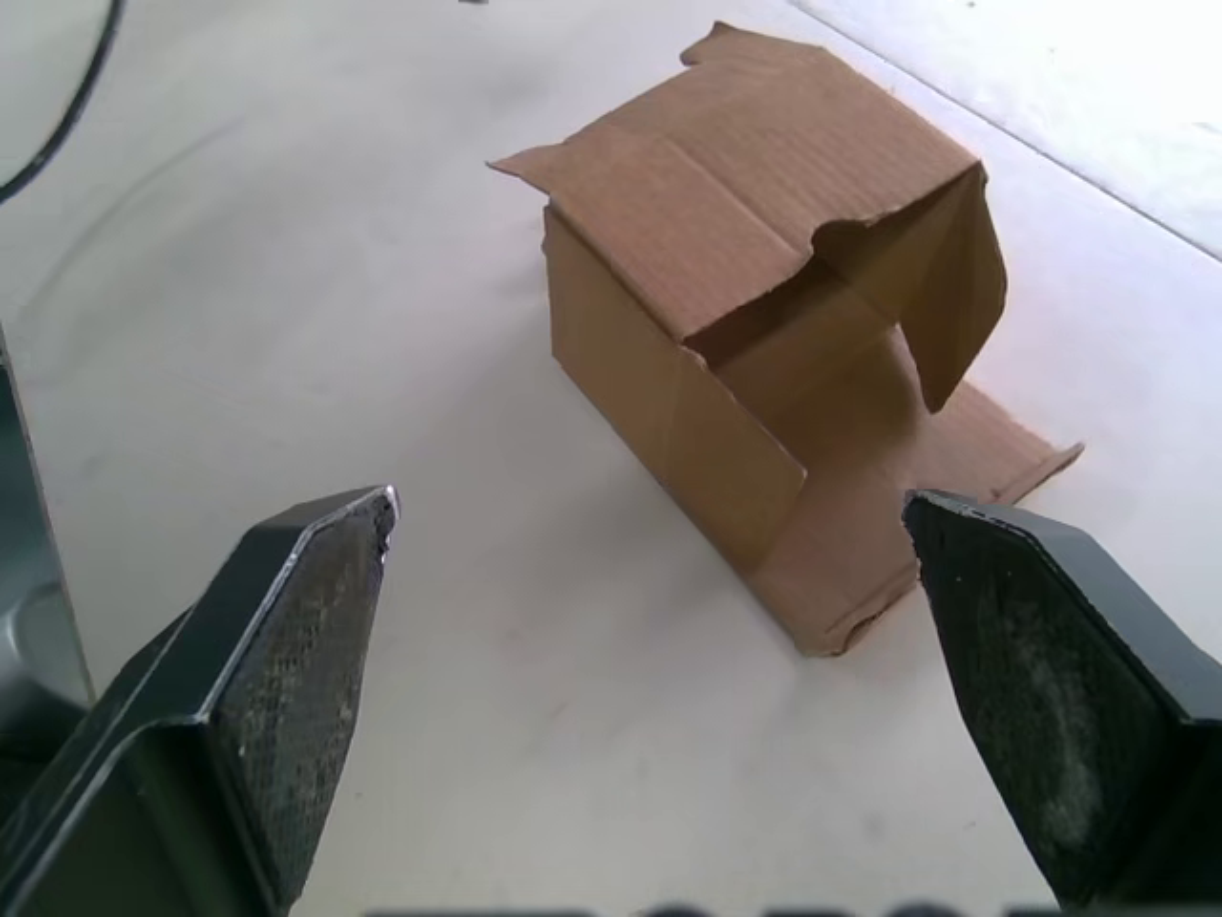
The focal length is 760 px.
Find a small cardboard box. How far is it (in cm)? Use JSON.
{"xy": [778, 276], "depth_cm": 18.5}
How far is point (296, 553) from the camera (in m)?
0.07
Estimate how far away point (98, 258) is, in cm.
29.9
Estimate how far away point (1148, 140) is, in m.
0.29
